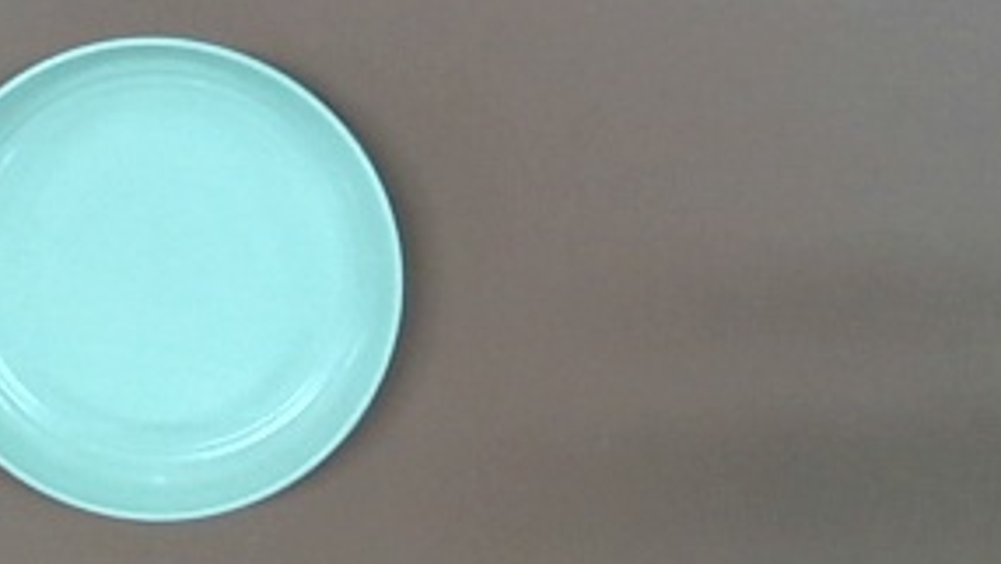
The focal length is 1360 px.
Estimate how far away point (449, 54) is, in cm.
55.4
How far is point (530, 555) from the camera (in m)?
0.59
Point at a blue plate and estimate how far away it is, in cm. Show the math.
Pixel: (152, 253)
Edge pixels: (155, 40), (155, 516)
Apparent span = 516 − 40 = 476 px
Real span ≈ 19.8 cm
Distance from the camera = focal length × real span / apparent span = 1360 × 19.8 / 476 = 56.6 cm
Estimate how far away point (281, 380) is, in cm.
57.2
